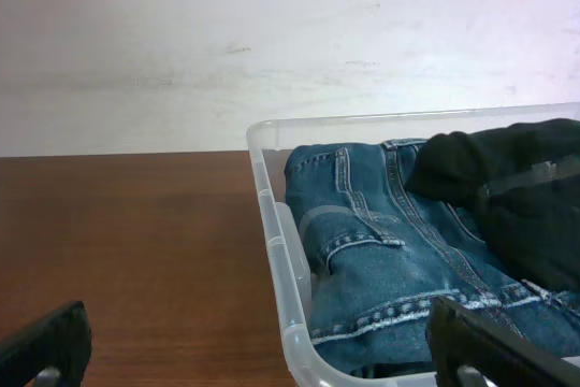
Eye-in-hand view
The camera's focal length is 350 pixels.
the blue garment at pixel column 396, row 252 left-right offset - 82 millimeters to the right
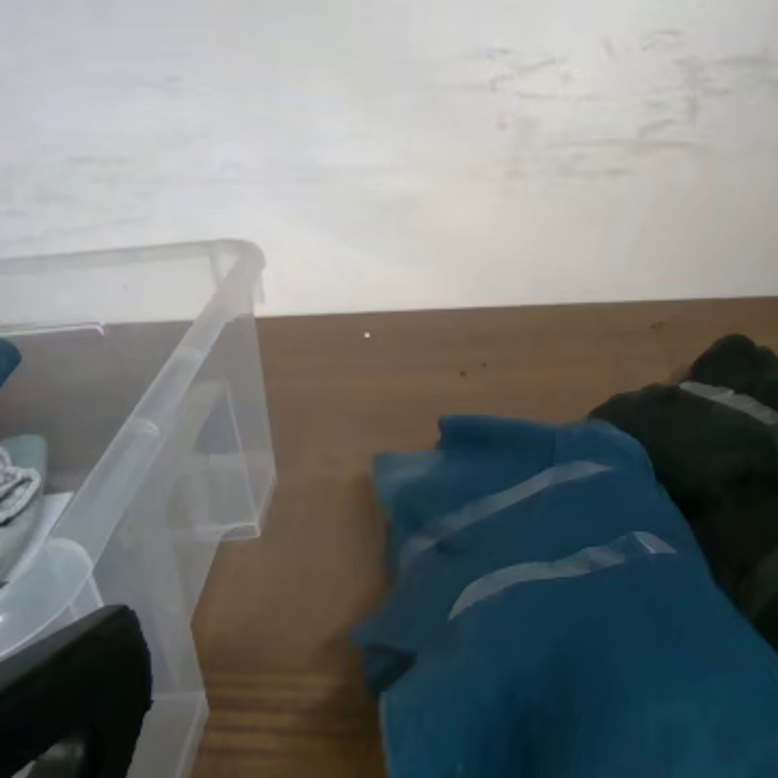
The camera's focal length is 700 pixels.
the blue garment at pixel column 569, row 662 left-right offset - 25 millimeters to the right
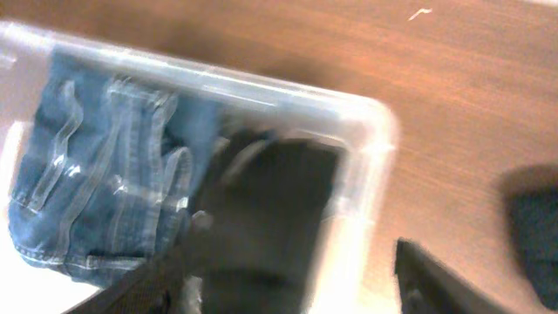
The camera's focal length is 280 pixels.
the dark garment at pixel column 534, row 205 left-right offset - 276 millimeters to the right
